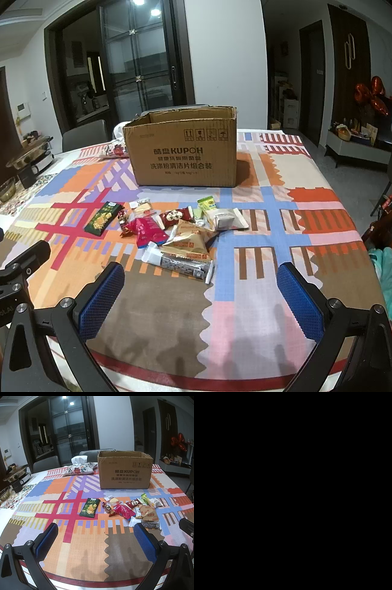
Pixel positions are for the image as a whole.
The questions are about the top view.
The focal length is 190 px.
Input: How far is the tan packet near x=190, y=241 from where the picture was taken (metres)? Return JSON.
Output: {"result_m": 0.244}
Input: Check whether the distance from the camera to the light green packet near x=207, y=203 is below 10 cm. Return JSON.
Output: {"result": false}
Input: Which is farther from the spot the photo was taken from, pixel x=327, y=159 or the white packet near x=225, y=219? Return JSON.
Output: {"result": "pixel x=327, y=159"}
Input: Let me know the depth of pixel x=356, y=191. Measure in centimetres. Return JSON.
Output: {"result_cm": 142.9}
